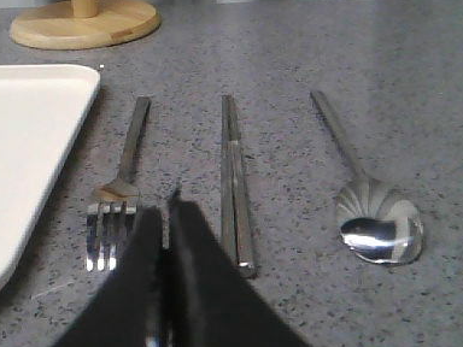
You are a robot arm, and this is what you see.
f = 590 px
To be level with the fork, the gripper must still advance 13.1 cm.
Distance from the claw tips to the spoon is estimated at 18.1 cm.
Seen from the wrist camera, the fork is offset from the fingertips by 2.6 cm left.
